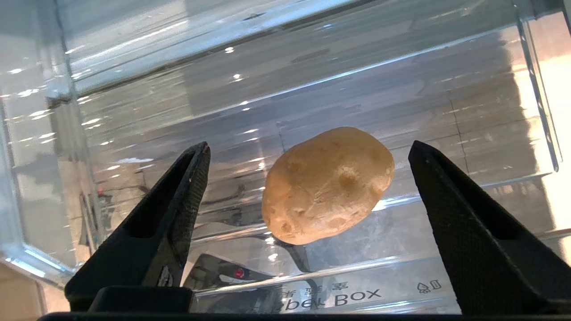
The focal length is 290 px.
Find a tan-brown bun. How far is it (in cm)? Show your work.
Position in the image: (330, 176)
Endpoints: (262, 216), (390, 153)
Size in the image = √((390 − 262)² + (216 − 153)²) = 143 px
Actual size ≈ 8.0 cm
Depth = focal length × actual size ÷ size in the image = 290 × 8.0 ÷ 143 = 16.2 cm
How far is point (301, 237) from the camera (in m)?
0.161
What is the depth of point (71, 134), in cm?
26.7
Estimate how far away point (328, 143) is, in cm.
15.6
